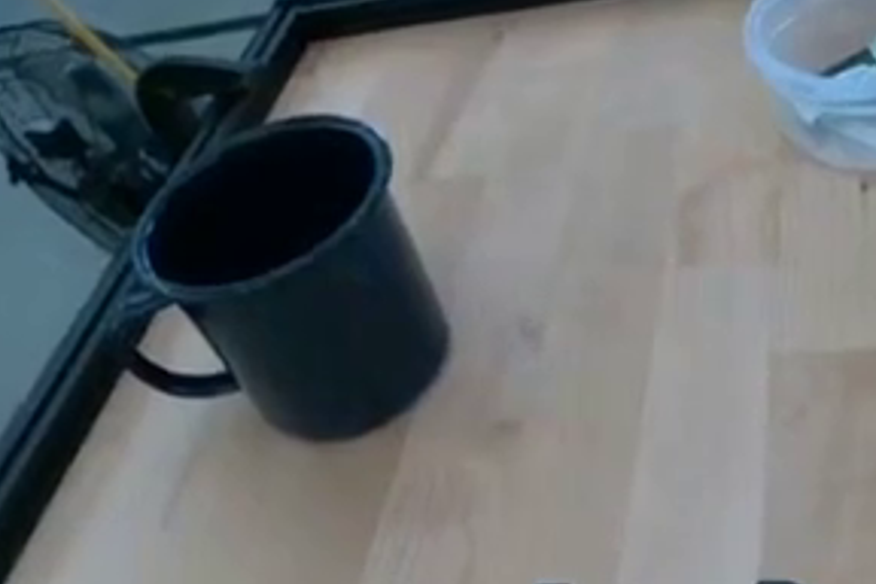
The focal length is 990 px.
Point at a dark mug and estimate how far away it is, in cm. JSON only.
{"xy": [290, 275], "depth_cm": 33.2}
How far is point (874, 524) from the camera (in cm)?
31.4
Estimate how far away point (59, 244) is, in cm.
233.6
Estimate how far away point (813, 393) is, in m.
0.35
